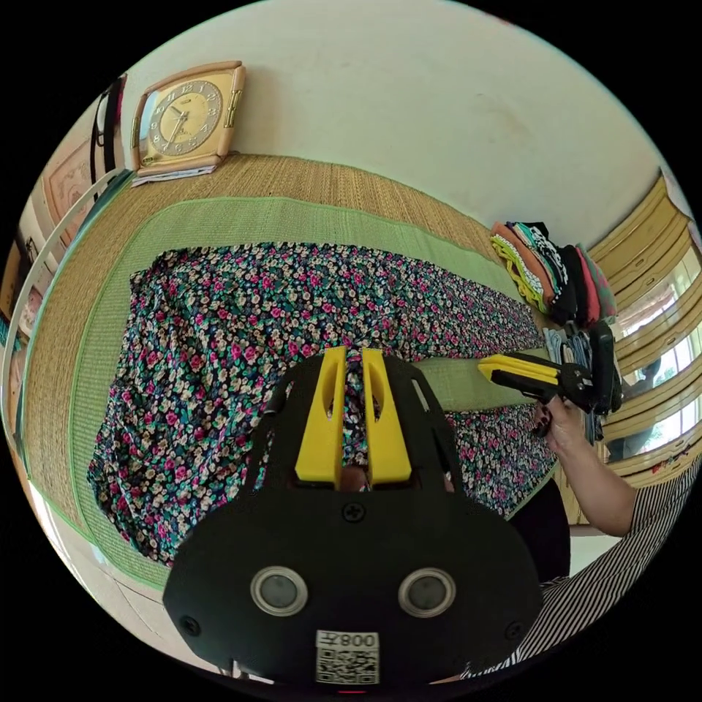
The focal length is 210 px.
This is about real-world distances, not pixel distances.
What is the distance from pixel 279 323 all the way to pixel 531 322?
0.790 metres

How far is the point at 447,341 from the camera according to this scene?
386 mm

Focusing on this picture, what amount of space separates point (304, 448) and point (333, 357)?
5.3cm

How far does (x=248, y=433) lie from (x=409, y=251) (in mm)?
482

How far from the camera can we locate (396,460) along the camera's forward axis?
66mm

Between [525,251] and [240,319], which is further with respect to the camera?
[525,251]

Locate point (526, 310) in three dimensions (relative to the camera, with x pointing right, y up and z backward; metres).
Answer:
(0.611, 0.170, -0.573)

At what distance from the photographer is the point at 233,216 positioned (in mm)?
329

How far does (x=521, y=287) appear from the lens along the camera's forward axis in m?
0.597

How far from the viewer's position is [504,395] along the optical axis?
39.3cm

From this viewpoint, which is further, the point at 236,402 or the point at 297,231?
the point at 297,231

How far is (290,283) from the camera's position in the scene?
321mm

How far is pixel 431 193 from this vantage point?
2.151ft

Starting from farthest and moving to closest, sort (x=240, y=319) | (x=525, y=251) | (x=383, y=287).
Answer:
(x=525, y=251), (x=383, y=287), (x=240, y=319)

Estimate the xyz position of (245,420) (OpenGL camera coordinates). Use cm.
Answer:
(-12.2, -6.9, -20.6)

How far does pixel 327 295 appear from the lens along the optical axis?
334 mm

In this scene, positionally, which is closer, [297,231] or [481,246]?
[297,231]

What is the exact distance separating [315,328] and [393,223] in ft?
1.274

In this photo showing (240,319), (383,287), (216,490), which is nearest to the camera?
(216,490)

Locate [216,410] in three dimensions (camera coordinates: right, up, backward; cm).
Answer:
(-17.2, -6.5, -22.1)

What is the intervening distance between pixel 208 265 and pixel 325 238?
0.233 metres

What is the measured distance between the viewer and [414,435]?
0.074 meters

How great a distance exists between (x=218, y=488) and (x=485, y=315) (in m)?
0.636
